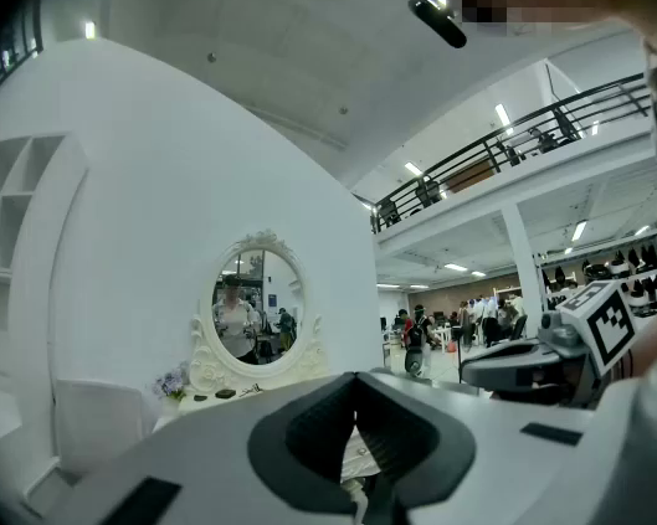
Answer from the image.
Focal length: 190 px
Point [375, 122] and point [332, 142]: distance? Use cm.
Around 112.4 centimetres, point to point.

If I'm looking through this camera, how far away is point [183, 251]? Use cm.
Around 74.1 centimetres.

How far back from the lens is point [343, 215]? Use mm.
Point [343, 215] sits about 1349 millimetres away.

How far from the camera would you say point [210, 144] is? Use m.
Close to 0.935 metres.

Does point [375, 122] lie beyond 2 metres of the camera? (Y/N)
Y

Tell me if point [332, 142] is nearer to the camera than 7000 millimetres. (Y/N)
Y

